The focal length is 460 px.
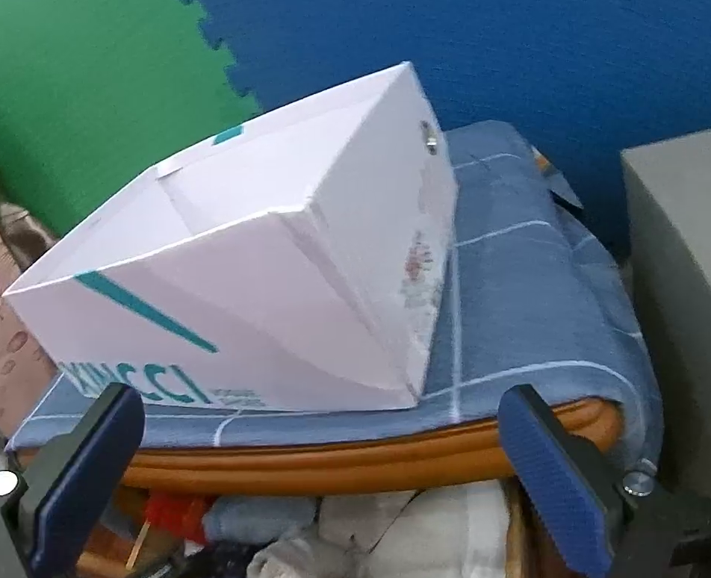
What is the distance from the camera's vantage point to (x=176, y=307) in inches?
8.00

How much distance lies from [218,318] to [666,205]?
319 millimetres

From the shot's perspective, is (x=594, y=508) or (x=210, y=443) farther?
(x=210, y=443)

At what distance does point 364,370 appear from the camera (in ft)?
0.661

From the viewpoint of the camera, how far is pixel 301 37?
1.577ft

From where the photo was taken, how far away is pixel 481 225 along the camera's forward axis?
1.023 ft

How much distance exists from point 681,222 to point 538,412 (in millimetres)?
263

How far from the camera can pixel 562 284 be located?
23.4 centimetres

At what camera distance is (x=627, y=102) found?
0.439 meters

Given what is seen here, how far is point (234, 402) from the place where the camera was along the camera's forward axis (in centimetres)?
25.1

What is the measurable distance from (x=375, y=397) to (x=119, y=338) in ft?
0.497

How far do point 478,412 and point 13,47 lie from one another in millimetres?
821

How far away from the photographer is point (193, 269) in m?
0.184

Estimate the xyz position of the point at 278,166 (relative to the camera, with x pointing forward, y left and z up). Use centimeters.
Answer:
(40.1, 6.9, 11.1)

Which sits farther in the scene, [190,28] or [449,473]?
[190,28]

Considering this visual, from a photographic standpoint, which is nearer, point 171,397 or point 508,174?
point 171,397

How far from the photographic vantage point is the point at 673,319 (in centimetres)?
30.6

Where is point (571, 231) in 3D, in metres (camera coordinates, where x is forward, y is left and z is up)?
(0.424, -0.219, 0.054)

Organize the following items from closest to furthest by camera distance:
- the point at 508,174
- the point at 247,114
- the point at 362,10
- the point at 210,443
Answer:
the point at 210,443 → the point at 508,174 → the point at 362,10 → the point at 247,114

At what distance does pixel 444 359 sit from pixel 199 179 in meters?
0.322

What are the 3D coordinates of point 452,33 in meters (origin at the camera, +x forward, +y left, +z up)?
(0.442, -0.113, 0.278)

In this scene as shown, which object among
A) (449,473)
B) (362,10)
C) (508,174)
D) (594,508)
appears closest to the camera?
(594,508)

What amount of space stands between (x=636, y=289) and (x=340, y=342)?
1.274 feet
